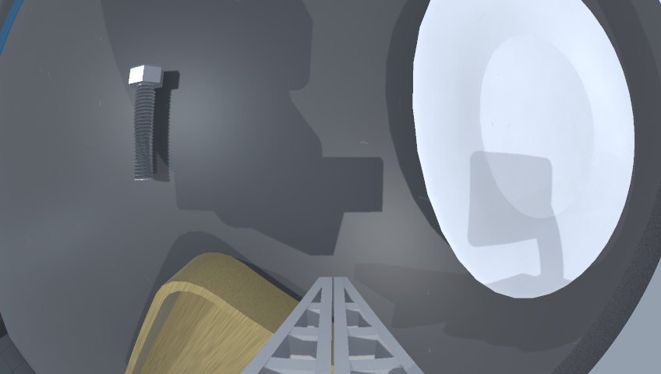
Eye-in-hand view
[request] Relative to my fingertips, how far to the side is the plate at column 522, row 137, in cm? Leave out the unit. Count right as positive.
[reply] +9.1
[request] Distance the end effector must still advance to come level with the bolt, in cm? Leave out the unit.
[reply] 1.1
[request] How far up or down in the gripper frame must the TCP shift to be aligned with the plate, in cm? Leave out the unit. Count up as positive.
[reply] +5.7
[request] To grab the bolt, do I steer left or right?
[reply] left
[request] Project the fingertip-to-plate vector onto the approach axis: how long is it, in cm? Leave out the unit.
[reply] 1.9
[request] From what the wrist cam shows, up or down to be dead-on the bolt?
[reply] up
